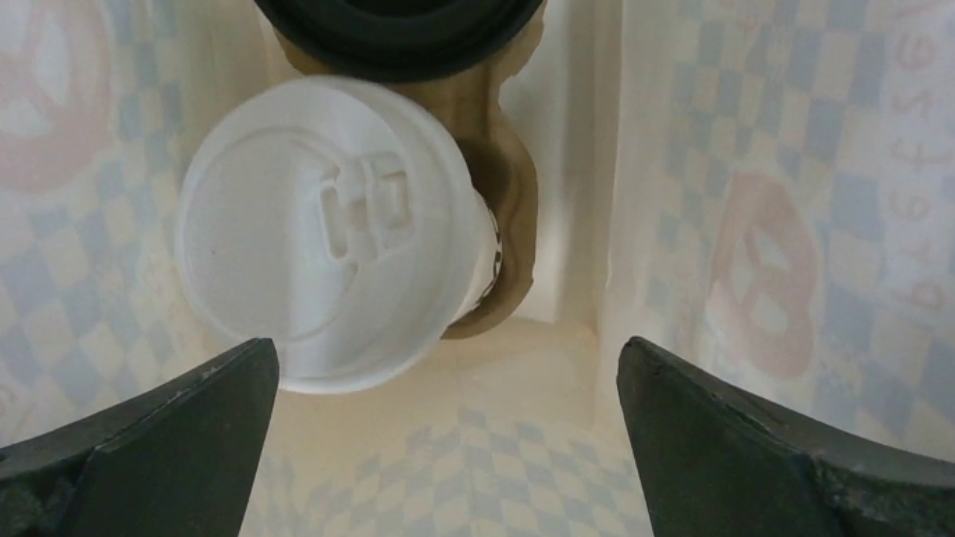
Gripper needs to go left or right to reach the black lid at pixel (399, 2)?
left
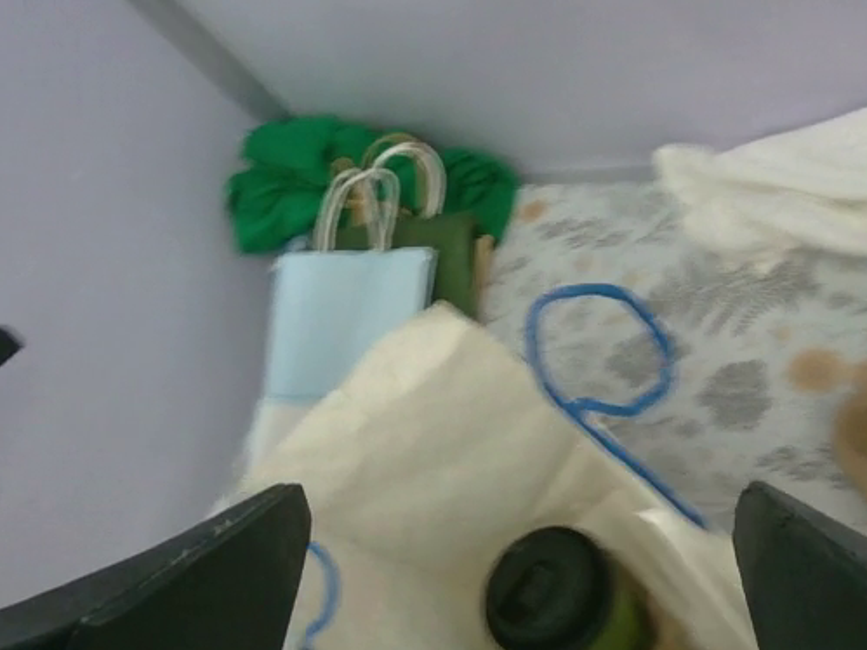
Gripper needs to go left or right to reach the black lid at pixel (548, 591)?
right
